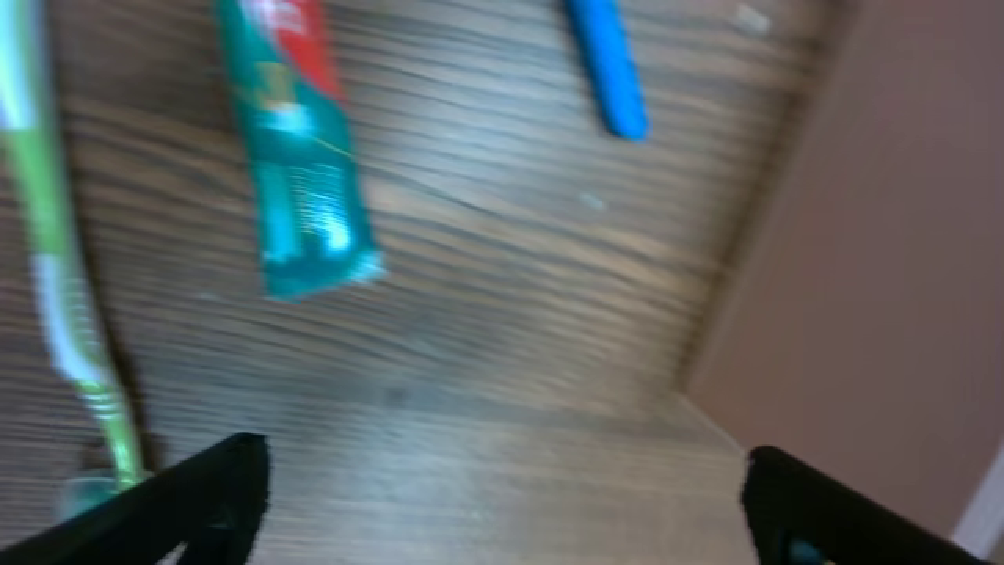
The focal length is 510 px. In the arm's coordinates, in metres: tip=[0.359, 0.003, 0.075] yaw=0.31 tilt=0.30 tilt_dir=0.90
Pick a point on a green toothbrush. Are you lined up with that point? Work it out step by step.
Green toothbrush: at (74, 330)
Where the gripper would land: (438, 311)
Gap right in the image ~ -0.104 m
Gap up in the image ~ 0.005 m (measured in the arm's xy plane; from this camera angle, the point appears below the landing spot)
Image right, in the arm's axes = (cos(yaw), sin(yaw)) = (cos(0.31), sin(0.31)) = (0.952, 0.305)
Image up, in the arm's axes = (-sin(yaw), cos(yaw)) = (-0.305, 0.952)
Move = gap right * image right + gap up * image up = -0.104 * (0.952, 0.305) + 0.005 * (-0.305, 0.952) = (-0.101, -0.027) m
Target = tip + move = (0.359, 0.003) + (-0.101, -0.027) = (0.258, -0.024) m
Length of the move = sqrt((-0.101)**2 + (-0.027)**2) = 0.105 m
Lined up (within 0.02 m)? 0.105 >= 0.02, so no
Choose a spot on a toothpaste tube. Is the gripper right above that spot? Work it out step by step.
Toothpaste tube: at (319, 244)
Where the gripper would land: (438, 311)
Gap right in the image ~ -0.036 m
Gap up in the image ~ 0.027 m
Image right, in the arm's axes = (cos(yaw), sin(yaw)) = (cos(0.31), sin(0.31)) = (0.952, 0.305)
Image up, in the arm's axes = (-sin(yaw), cos(yaw)) = (-0.305, 0.952)
Move = gap right * image right + gap up * image up = -0.036 * (0.952, 0.305) + 0.027 * (-0.305, 0.952) = (-0.043, 0.015) m
Target = tip + move = (0.359, 0.003) + (-0.043, 0.015) = (0.316, 0.018) m
Length of the move = sqrt((-0.043)**2 + 0.015**2) = 0.046 m
Lined up (within 0.02 m)? 0.046 >= 0.02, so no
